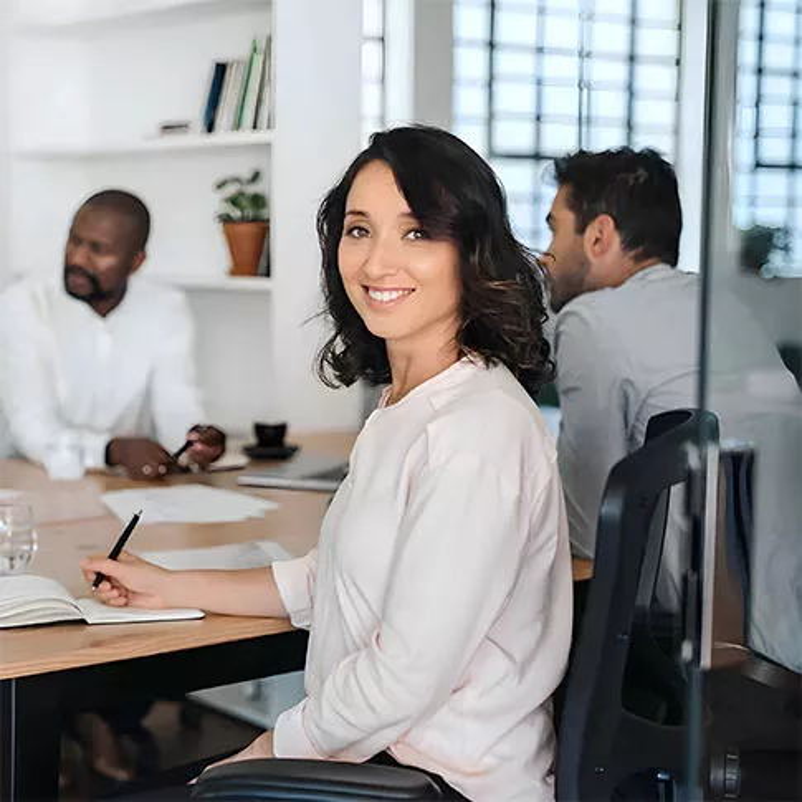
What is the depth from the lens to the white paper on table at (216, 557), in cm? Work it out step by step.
Edge pixels: (155, 565), (287, 551)
True size across the view ≈ 18.1 cm
Size in the image = sqrt((287 - 155)^2 + (565 - 551)^2) = 133 px
Focal length ≈ 1500 px
Depth = focal length * true size / size in the image = 1500 * 18.1 / 133 = 204.1 cm
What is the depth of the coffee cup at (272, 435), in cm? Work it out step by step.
Edge pixels: (253, 433), (287, 433)
True size across the view ≈ 6.4 cm
Size in the image = 287 - 253 = 34 px
Depth = focal length * true size / size in the image = 1500 * 6.4 / 34 = 282.4 cm
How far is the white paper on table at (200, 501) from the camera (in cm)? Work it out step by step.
Edge pixels: (104, 503), (276, 503)
True size across the view ≈ 27.8 cm
Size in the image = 276 - 104 = 172 px
Depth = focal length * true size / size in the image = 1500 * 27.8 / 172 = 242.4 cm
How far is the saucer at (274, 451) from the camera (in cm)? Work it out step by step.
Edge pixels: (243, 451), (297, 450)
True size across the view ≈ 10.5 cm
Size in the image = sqrt((297 - 243)^2 + (451 - 450)^2) = 54 px
Depth = focal length * true size / size in the image = 1500 * 10.5 / 54 = 291.7 cm
